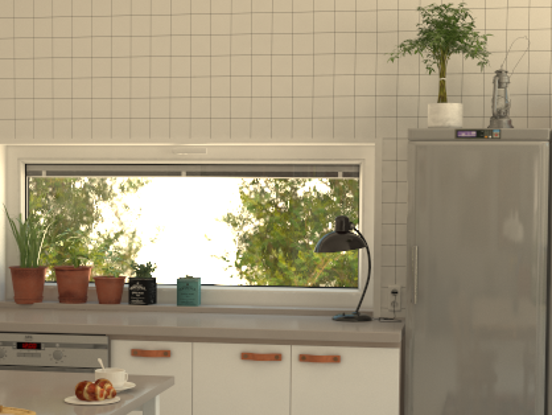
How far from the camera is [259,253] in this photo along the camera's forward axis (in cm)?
561

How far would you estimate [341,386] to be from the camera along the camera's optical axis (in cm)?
481

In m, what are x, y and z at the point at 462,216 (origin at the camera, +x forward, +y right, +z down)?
(4.76, 0.76, 0.04)

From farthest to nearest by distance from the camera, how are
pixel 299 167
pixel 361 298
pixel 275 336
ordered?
1. pixel 299 167
2. pixel 361 298
3. pixel 275 336

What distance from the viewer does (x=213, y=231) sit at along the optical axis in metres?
5.65

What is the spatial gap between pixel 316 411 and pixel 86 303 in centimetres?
139

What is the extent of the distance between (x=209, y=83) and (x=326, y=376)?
1.52m

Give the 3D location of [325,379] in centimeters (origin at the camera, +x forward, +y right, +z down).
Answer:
(482, 20, 71)

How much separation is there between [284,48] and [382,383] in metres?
1.63

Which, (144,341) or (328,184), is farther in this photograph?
(328,184)

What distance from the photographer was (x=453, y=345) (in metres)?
4.77

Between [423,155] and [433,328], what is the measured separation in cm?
71

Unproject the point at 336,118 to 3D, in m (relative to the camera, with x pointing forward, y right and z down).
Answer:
(5.36, 0.27, -0.41)

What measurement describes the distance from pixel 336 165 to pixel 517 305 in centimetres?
123

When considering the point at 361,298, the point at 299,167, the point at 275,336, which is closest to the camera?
the point at 275,336

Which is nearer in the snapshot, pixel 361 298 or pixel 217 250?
pixel 361 298

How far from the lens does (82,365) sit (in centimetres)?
497

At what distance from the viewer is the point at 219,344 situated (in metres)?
4.90

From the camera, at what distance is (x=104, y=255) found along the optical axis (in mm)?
5743

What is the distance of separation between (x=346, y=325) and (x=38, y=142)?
177 centimetres

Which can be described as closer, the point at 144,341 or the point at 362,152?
the point at 144,341

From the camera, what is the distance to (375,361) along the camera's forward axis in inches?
189

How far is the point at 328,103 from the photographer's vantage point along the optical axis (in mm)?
5372
